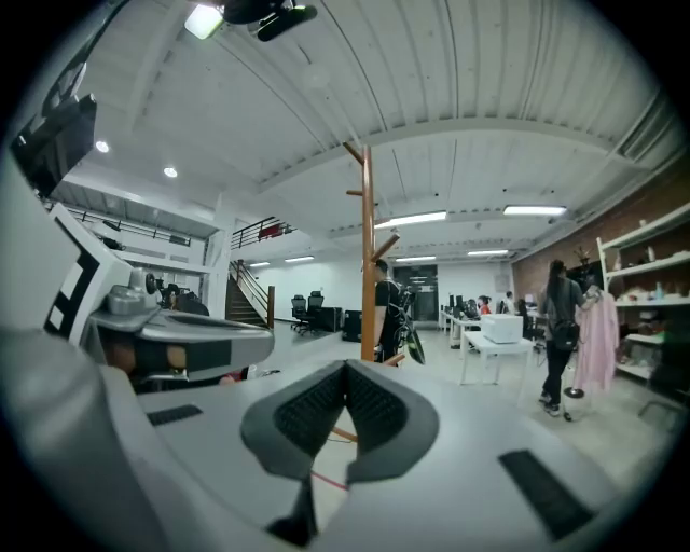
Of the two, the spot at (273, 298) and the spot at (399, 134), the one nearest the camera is the spot at (399, 134).
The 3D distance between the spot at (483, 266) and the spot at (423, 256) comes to 2.07 m.
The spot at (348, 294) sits 4.62 m from the camera.
